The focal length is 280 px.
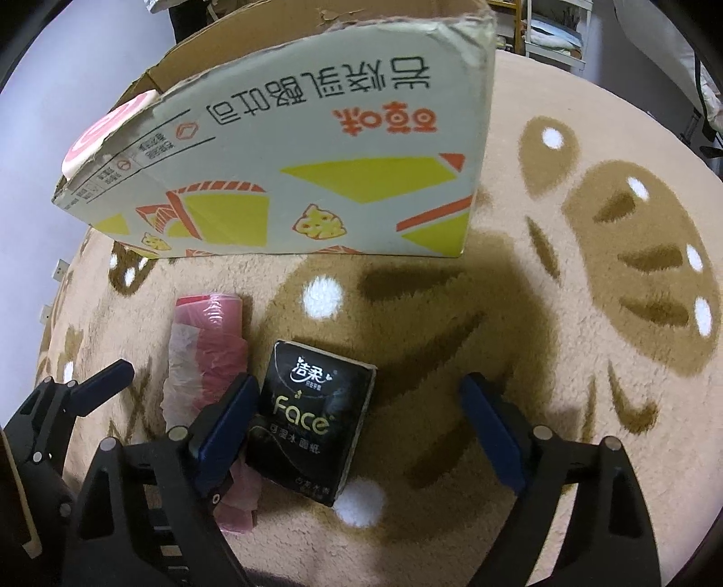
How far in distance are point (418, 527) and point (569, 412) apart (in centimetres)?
8.5

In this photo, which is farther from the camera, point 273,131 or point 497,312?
point 497,312

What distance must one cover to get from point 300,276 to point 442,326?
7.6cm

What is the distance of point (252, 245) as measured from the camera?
14.2 centimetres

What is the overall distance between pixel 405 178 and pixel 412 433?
0.100 metres

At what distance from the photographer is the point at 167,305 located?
16.4cm

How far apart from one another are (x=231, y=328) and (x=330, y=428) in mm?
73

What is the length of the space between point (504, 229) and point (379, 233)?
67 millimetres

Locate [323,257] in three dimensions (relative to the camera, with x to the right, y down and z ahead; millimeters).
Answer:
(-19, -22, 145)

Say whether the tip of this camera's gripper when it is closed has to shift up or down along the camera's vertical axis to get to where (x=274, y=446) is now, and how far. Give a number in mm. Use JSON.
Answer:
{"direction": "down", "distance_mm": 24}

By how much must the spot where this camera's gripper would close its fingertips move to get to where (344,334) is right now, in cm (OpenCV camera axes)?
(-0.8, -2.0, 0.0)

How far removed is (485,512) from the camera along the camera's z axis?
3.43 inches

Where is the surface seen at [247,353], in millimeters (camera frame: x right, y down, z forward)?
(-59, 28, 137)

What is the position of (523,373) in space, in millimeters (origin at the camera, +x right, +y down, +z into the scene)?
(71, 32, 104)

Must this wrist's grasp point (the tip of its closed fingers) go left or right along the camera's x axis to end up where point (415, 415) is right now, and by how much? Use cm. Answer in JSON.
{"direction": "right", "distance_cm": 2.2}

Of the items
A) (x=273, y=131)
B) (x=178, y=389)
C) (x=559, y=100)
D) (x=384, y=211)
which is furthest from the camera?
(x=559, y=100)

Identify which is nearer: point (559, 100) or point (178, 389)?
point (178, 389)

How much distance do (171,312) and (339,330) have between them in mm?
125

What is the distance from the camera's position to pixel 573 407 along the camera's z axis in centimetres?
9.0

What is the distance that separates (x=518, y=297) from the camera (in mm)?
114

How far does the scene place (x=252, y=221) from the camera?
11.6cm

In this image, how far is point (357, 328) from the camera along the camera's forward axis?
12.9 cm

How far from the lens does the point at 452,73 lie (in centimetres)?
4.1

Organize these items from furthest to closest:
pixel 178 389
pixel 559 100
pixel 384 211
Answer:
pixel 559 100, pixel 178 389, pixel 384 211

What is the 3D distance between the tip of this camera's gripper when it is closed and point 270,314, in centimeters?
5.8

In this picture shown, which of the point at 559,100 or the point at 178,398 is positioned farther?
the point at 559,100

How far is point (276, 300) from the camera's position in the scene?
5.66 inches
